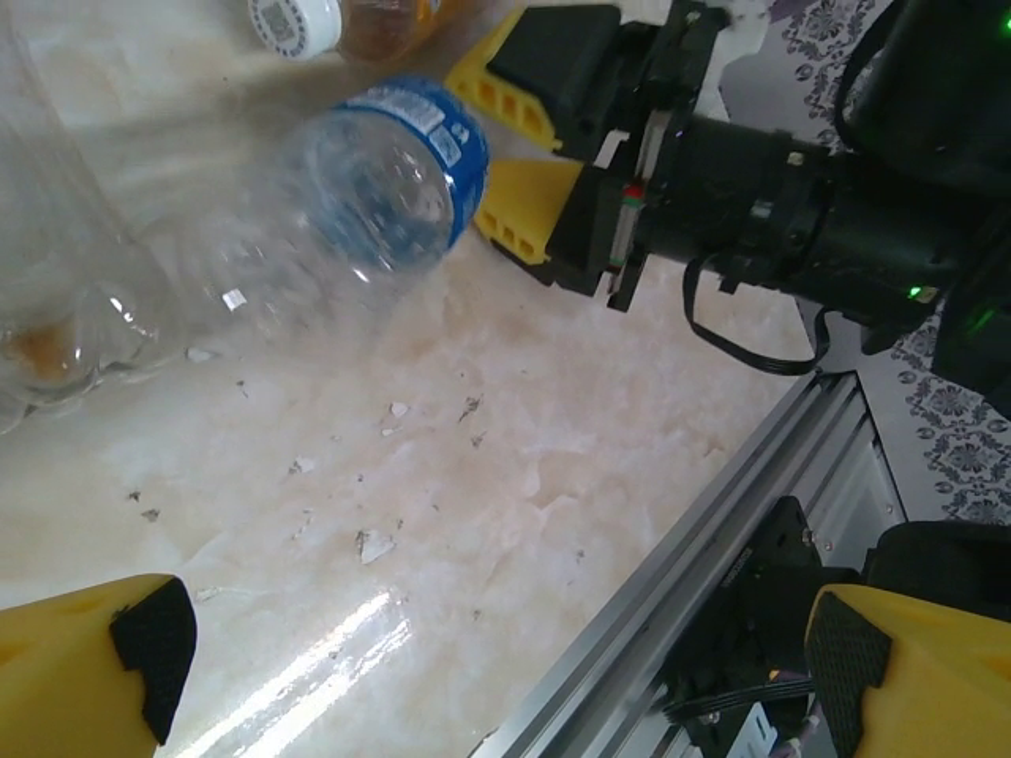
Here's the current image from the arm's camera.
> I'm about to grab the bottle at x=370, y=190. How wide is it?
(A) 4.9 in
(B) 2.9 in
(B)
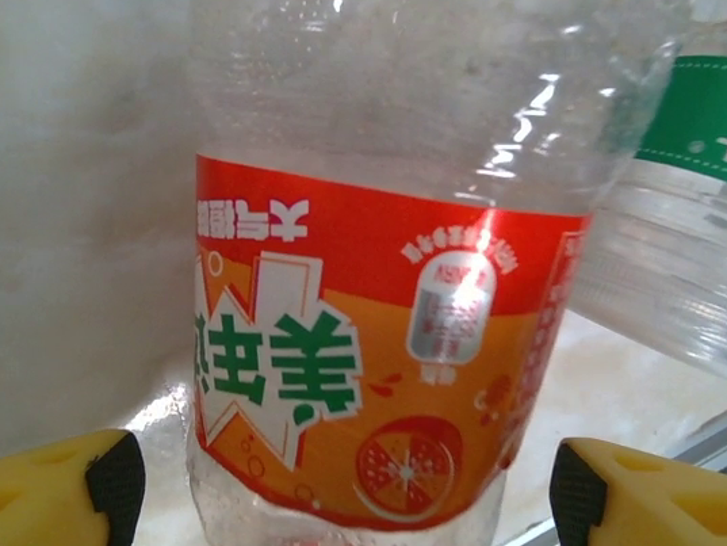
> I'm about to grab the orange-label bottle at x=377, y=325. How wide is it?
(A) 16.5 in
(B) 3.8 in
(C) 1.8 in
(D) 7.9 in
(C)
